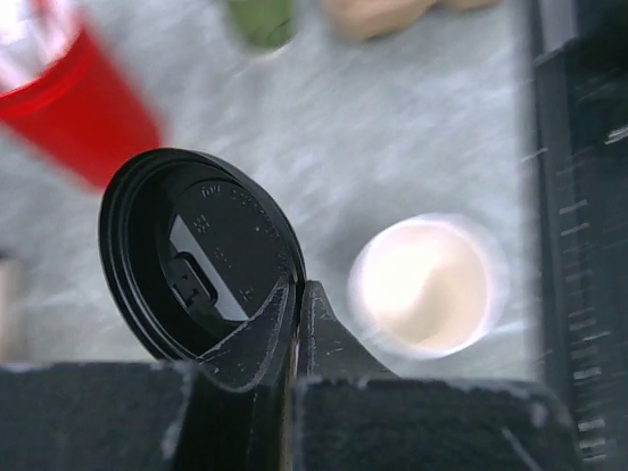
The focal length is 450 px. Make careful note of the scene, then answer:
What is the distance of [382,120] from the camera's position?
434mm

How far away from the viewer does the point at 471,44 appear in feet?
1.489

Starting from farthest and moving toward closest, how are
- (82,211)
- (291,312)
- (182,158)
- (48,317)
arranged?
(82,211) → (48,317) → (182,158) → (291,312)

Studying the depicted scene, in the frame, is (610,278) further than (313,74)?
No

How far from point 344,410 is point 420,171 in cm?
40.2

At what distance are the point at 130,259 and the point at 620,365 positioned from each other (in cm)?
37.7

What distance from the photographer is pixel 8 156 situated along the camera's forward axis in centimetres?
45.3

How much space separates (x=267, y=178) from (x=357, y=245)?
0.107m

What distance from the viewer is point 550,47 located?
1.459 feet

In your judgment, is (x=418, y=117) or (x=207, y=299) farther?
(x=418, y=117)

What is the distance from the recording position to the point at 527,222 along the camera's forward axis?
39.4cm

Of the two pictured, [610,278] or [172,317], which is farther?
[610,278]

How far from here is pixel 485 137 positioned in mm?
422

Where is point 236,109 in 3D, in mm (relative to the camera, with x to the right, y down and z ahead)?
(-78, -127, 450)

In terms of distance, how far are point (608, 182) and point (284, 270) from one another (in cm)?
37.1

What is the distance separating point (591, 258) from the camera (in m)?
0.378

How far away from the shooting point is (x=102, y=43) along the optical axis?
0.340m

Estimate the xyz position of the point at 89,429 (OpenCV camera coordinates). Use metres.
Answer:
(-0.016, 0.014, 0.031)

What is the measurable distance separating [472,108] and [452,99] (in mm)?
22

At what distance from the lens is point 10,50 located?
1.099 ft

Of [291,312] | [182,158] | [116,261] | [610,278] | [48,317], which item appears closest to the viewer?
[291,312]

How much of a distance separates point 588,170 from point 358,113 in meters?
0.220

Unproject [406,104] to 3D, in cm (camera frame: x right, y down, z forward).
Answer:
(9.1, -13.0, 43.8)
